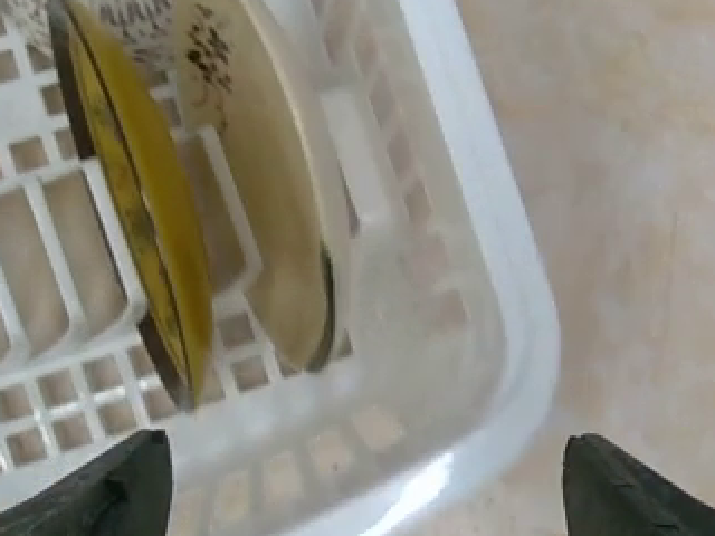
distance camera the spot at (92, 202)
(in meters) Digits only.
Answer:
0.383
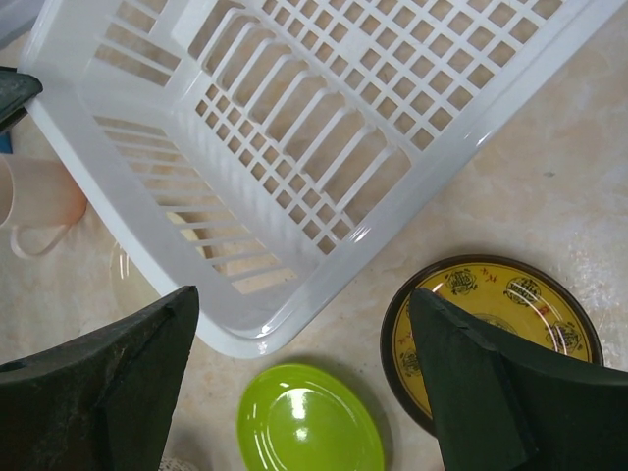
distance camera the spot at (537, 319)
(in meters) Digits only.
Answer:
0.277
